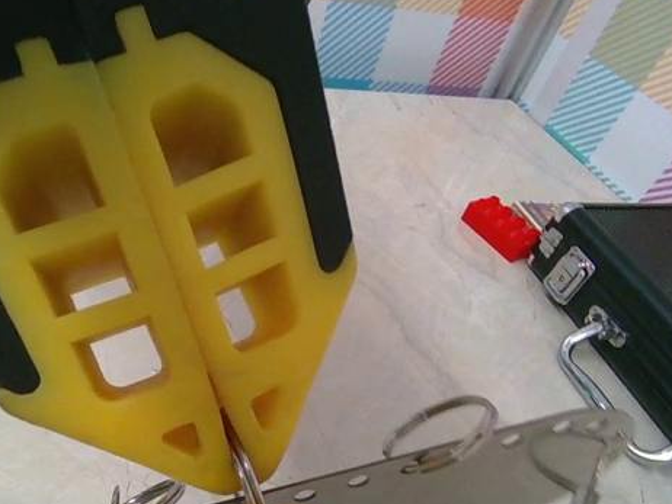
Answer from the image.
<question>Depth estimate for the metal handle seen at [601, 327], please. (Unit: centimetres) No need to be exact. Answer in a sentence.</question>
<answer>From the lens, the metal handle seen at [601, 327] is about 40 centimetres away.</answer>
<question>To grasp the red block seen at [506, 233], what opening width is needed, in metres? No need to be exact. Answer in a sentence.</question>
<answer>Measured across, the red block seen at [506, 233] comes to 0.03 metres.</answer>
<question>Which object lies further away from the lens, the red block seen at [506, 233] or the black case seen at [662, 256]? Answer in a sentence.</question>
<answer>Of the two, the red block seen at [506, 233] and the black case seen at [662, 256], the farther is the red block.</answer>
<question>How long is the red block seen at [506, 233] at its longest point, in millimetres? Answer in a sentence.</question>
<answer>The estimated length of the red block seen at [506, 233] is 66 millimetres.</answer>
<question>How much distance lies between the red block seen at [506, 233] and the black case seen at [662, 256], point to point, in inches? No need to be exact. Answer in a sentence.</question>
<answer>Between the red block seen at [506, 233] and the black case seen at [662, 256], the distance is 4 inches.</answer>
